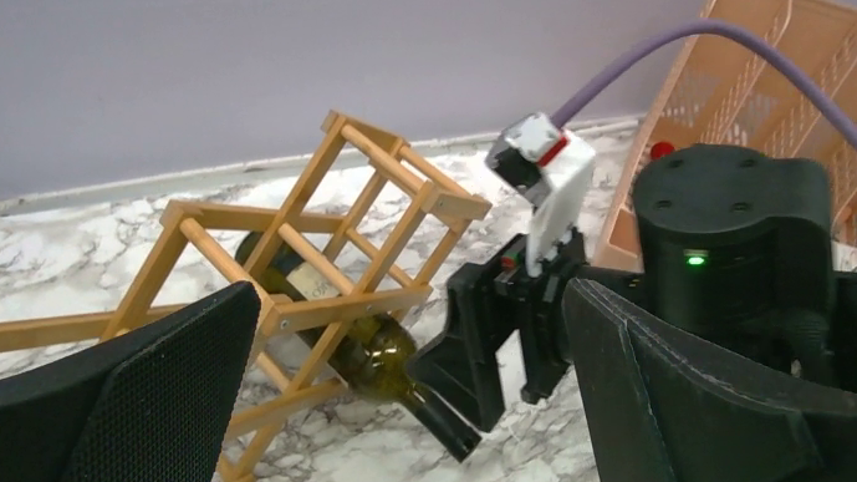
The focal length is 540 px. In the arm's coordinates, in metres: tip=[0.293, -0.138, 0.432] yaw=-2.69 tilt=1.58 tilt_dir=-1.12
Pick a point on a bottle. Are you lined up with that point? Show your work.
Bottle: pixel (378, 346)
Where the gripper would land, going straight down: below the picture
Gap right in the picture ≈ -0.006 m
Gap up in the picture ≈ 0.146 m
Picture right, in the arm's axes = (cos(yaw), sin(yaw)) = (cos(-2.69), sin(-2.69)) = (-0.900, -0.436)
Picture up, in the arm's axes = (-sin(yaw), cos(yaw)) = (0.436, -0.900)
Move = gap right · picture right + gap up · picture up = -0.006 · (-0.900, -0.436) + 0.146 · (0.436, -0.900) = (0.069, -0.129) m
Target = tip + move = (0.293, -0.138) + (0.069, -0.129) = (0.362, -0.267) m
Distance to move = √(0.069² + (-0.129)²) = 0.146 m
Lined up (within 0.02 m)? 0.146 ≥ 0.02, so no
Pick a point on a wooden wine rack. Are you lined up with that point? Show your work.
Wooden wine rack: pixel (440, 198)
Where the gripper would land, going straight down: below the picture
Gap right in the picture ≈ 0.035 m
Gap up in the picture ≈ 0.207 m
Picture right, in the arm's axes = (cos(yaw), sin(yaw)) = (cos(-2.69), sin(-2.69)) = (-0.900, -0.436)
Picture up, in the arm's axes = (-sin(yaw), cos(yaw)) = (0.436, -0.900)
Move = gap right · picture right + gap up · picture up = 0.035 · (-0.900, -0.436) + 0.207 · (0.436, -0.900) = (0.059, -0.202) m
Target = tip + move = (0.293, -0.138) + (0.059, -0.202) = (0.352, -0.340) m
Distance to move = √(0.059² + (-0.202)²) = 0.210 m
Lined up (within 0.02 m)? 0.210 ≥ 0.02, so no
